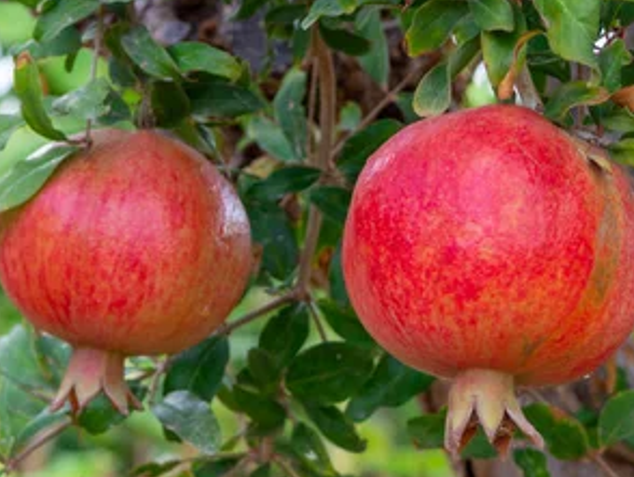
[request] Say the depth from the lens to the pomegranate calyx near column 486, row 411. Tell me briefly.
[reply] Depth: 0.65 m.
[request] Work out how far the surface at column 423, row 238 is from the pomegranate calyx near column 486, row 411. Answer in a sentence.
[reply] That's roughly 0.06 m.
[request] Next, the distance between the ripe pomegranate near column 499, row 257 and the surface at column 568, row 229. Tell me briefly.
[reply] Approximately 0.02 m.
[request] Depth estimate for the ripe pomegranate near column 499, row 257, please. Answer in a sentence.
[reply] The camera is 0.61 m from the ripe pomegranate near column 499, row 257.
